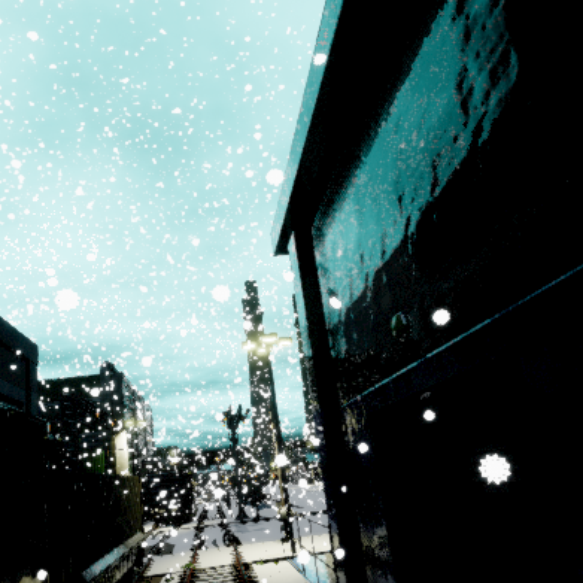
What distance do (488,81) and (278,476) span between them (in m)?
22.6

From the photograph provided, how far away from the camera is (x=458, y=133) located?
639cm

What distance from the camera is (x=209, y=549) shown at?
23175 millimetres

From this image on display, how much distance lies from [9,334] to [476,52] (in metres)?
19.6

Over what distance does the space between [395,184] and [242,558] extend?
18.2 meters

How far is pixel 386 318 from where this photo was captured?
8741 mm

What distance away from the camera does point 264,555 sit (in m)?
19.9

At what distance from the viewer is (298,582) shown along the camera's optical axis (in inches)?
586

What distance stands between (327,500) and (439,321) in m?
8.22

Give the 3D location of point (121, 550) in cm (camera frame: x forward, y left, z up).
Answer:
(1440, 565, -864)

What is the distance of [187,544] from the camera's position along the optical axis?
87.8ft

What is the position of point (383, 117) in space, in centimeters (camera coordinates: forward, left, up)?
(856, -148, 279)

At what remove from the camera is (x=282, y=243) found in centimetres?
1426

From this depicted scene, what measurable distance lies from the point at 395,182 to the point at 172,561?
20578 mm

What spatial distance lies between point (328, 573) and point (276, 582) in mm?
1874

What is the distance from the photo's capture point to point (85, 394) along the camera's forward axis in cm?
4380

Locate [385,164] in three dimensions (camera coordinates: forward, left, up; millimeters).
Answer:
(8572, -1534, 2047)

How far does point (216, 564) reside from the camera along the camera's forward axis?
61.8 feet
